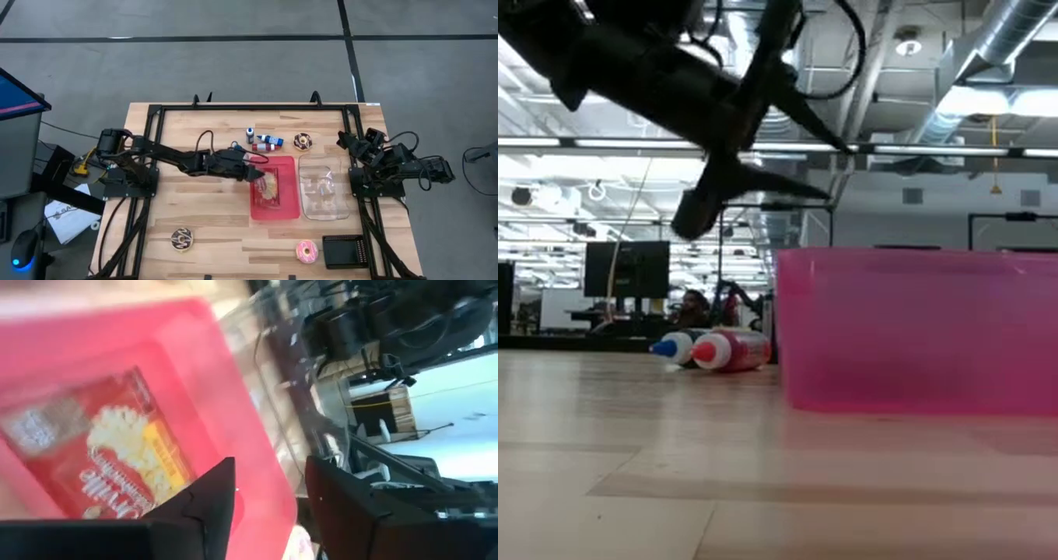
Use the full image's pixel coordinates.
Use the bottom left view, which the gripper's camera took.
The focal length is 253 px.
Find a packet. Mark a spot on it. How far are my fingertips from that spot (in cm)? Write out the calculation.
Where the fingertips would meet: at (274, 466), depth ≈ 11.0 cm
Packet: at (117, 463), depth ≈ 18.6 cm
Ahead = object depth - fingertip depth = 18.6 - 11.0 = 7.6 cm
Right of the fingertips ≈ -11.0 cm
Down from the fingertips ≈ 1.1 cm
Straight-line distance = √(ahead² + right² + down²) = √(7.6² + (-11.0)² + 1.1²) = 13.4 cm
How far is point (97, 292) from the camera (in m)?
0.218
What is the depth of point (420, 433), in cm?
387.5
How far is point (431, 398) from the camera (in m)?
3.603
